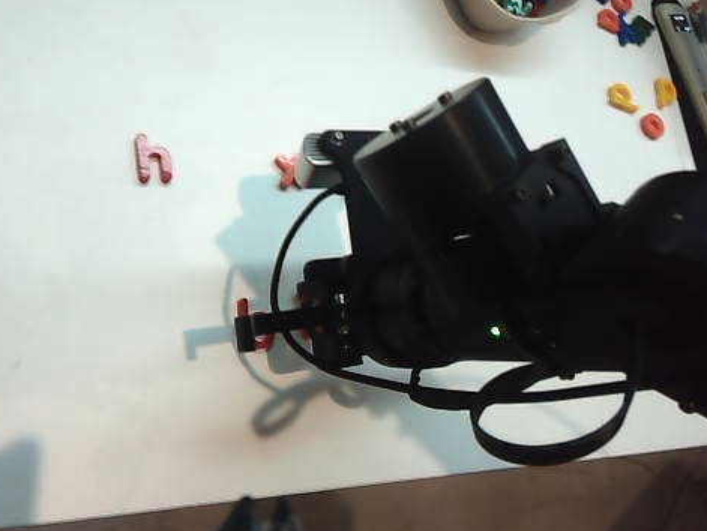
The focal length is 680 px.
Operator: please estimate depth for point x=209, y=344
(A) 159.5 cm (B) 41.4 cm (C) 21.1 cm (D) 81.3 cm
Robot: (B) 41.4 cm
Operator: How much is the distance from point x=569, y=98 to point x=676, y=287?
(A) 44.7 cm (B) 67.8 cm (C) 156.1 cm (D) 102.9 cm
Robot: (A) 44.7 cm
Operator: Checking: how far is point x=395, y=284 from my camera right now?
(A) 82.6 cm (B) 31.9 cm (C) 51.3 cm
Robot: (B) 31.9 cm
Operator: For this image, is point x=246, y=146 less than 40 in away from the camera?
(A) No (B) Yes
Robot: (B) Yes
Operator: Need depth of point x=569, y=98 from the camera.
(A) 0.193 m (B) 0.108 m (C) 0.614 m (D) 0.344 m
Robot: (C) 0.614 m
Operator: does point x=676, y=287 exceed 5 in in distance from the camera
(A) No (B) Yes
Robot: (B) Yes
